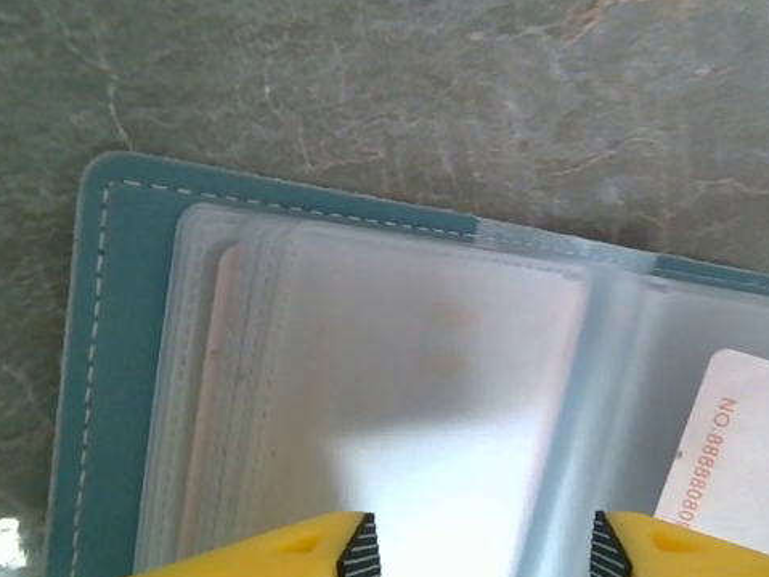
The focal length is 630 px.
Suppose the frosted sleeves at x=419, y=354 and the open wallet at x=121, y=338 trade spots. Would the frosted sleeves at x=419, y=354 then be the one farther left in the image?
yes
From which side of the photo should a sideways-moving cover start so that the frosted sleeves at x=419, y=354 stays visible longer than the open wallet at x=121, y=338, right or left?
left
